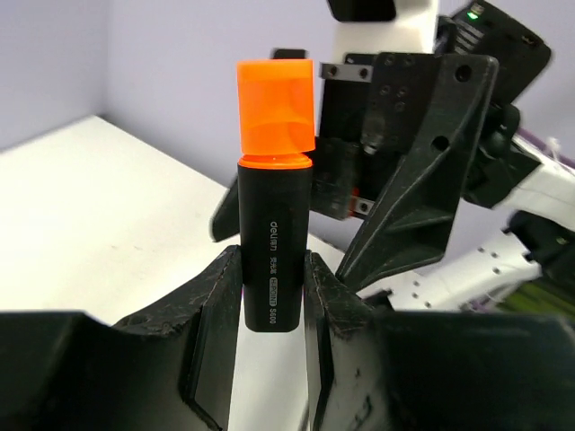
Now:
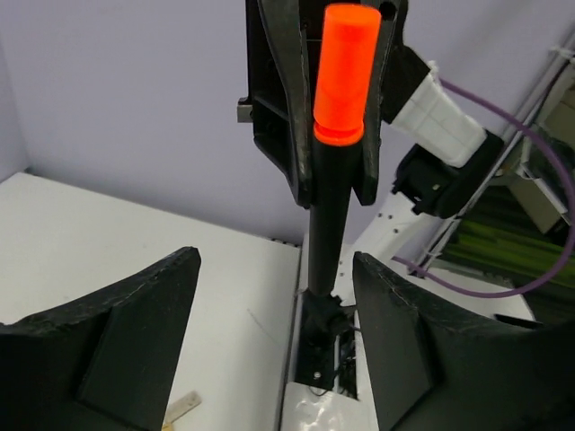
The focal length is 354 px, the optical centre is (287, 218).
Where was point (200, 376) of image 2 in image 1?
hidden
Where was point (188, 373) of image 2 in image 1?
hidden
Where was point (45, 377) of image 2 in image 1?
on the gripper
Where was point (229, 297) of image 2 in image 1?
hidden
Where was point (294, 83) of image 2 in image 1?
moved
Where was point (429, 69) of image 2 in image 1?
moved
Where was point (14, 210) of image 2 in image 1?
[83, 150]
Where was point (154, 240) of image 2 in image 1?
[207, 211]
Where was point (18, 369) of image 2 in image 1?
on the gripper
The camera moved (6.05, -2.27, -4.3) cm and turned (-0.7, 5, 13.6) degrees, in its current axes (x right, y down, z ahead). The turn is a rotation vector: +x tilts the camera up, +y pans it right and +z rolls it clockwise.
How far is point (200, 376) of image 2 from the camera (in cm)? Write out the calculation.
Match in image 1: hidden, so can't triangulate
Depth ≈ 56.8 cm
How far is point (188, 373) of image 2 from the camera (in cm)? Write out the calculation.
Match in image 1: hidden, so can't triangulate
Depth ≈ 56.7 cm
